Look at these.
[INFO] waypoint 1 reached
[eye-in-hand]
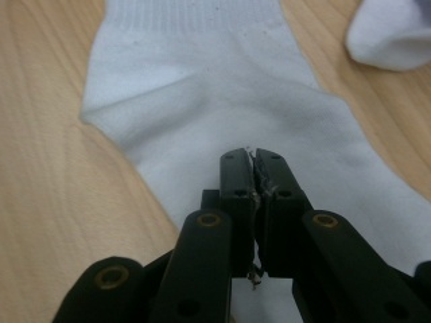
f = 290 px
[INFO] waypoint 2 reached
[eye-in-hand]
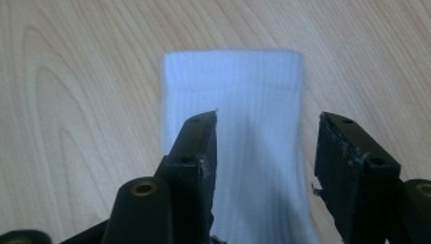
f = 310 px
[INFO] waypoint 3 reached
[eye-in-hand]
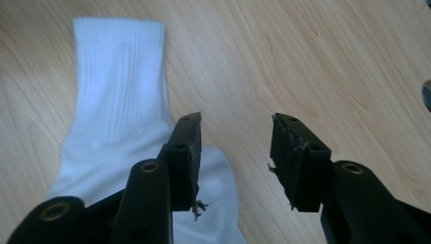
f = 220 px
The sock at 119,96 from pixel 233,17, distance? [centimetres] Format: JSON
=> {"answer_cm": 13.7}
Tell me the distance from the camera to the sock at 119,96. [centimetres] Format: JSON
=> {"answer_cm": 18.5}
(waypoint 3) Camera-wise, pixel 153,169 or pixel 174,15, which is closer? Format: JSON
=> {"answer": "pixel 153,169"}
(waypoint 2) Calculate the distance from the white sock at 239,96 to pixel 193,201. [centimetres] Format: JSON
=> {"answer_cm": 9.7}
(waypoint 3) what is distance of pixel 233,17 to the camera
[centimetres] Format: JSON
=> {"answer_cm": 22.7}
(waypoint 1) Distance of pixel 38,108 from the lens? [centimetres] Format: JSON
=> {"answer_cm": 11.3}
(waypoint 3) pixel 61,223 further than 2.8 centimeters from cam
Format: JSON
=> {"answer": true}
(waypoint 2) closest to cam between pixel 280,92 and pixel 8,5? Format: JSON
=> {"answer": "pixel 280,92"}
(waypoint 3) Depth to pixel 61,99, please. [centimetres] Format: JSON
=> {"answer_cm": 17.5}
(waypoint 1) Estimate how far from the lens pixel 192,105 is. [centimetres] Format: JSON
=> {"answer_cm": 11.4}
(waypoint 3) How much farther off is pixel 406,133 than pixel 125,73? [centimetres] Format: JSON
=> {"answer_cm": 6.1}
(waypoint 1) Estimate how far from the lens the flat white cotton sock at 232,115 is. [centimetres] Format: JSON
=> {"answer_cm": 11.5}
